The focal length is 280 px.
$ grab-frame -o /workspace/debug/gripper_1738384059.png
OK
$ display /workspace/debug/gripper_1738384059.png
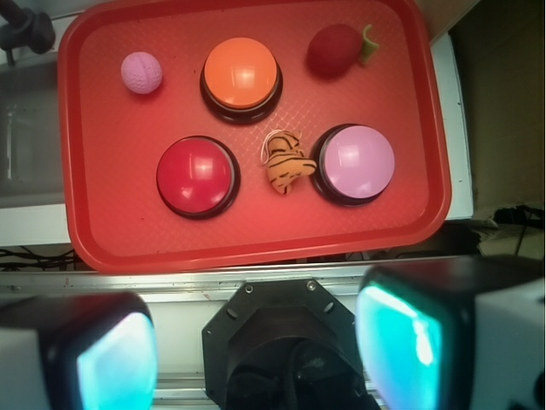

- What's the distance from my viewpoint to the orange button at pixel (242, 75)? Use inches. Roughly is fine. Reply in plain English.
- Estimated at 11 inches.
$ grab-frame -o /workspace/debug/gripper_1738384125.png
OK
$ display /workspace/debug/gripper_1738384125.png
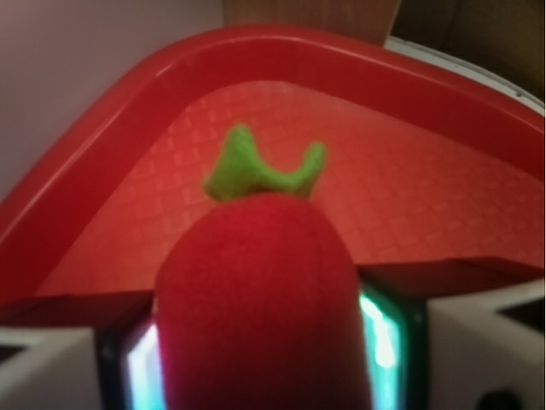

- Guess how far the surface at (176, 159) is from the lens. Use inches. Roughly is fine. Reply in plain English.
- That's 4 inches.
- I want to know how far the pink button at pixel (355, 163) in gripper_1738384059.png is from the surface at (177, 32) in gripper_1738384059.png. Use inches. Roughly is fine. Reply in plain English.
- That's roughly 10 inches.
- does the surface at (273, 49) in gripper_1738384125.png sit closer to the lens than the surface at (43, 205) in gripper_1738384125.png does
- no
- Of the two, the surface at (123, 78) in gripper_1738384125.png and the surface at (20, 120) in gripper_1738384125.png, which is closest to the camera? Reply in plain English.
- That would be the surface at (20, 120) in gripper_1738384125.png.
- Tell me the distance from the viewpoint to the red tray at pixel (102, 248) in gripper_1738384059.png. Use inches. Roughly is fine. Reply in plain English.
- Looks like 12 inches.
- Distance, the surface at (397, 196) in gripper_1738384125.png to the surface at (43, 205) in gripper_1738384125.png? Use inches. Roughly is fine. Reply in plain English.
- My estimate is 4 inches.
